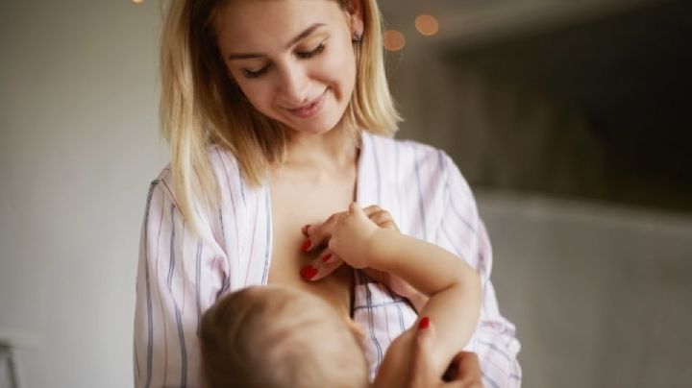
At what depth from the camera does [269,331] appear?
0.66 m

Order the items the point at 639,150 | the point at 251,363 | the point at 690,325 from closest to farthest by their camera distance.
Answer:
the point at 251,363 < the point at 690,325 < the point at 639,150

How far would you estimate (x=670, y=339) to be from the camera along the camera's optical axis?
1727mm

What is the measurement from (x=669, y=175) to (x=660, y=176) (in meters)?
0.02

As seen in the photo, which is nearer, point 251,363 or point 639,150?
point 251,363

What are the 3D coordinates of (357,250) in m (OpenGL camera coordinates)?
(0.01, -0.07, -0.87)

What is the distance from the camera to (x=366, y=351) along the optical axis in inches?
33.1

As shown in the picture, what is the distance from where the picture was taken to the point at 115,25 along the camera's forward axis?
1.00m

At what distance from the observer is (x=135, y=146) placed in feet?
3.33

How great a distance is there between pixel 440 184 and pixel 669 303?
3.15 feet

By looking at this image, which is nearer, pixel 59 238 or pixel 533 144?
pixel 59 238

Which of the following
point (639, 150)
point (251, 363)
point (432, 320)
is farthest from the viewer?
point (639, 150)

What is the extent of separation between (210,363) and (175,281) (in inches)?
7.2

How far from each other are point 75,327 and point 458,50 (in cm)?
169

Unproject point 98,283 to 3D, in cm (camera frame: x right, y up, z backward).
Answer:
(-33, -12, -97)

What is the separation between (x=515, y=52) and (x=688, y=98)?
1.70 feet

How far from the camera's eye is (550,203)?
2.13 metres

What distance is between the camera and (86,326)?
0.95 metres

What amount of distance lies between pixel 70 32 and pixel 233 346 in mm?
500

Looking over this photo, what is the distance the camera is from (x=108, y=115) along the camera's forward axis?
964 millimetres

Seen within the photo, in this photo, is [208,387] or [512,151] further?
[512,151]

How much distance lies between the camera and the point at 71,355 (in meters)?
0.93

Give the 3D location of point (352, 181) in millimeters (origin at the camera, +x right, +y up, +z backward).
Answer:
(9, 19, -1035)
